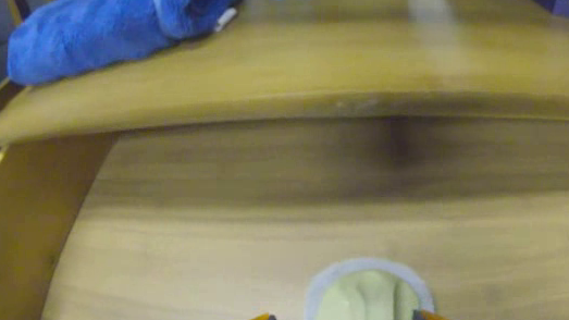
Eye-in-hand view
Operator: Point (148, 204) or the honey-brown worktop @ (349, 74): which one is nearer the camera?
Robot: The honey-brown worktop @ (349, 74) is closer.
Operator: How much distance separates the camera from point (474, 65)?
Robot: It's 16.0 centimeters away.
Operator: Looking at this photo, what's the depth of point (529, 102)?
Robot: Maybe 13.8 centimeters.
